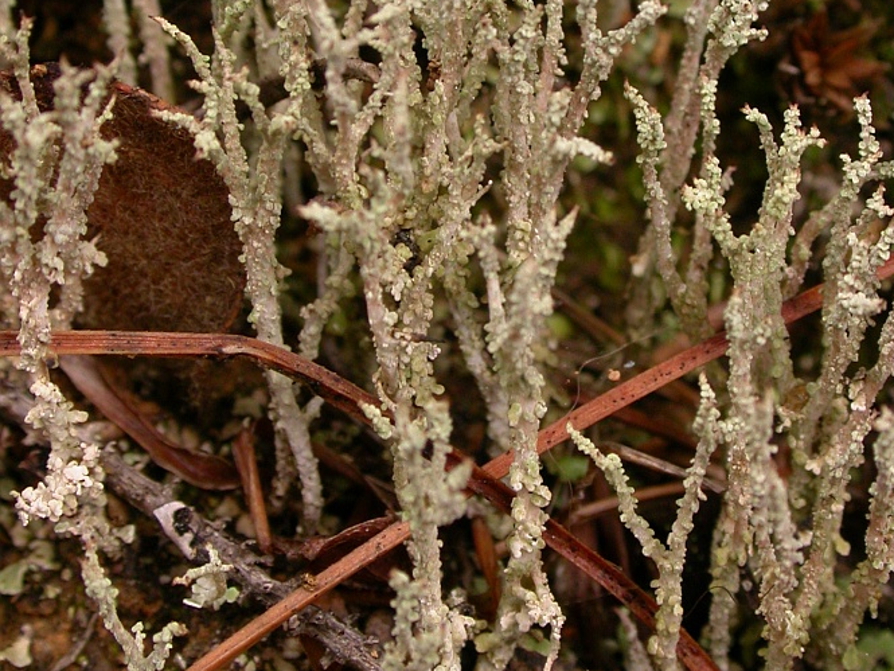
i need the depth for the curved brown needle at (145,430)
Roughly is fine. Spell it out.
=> twelve centimetres
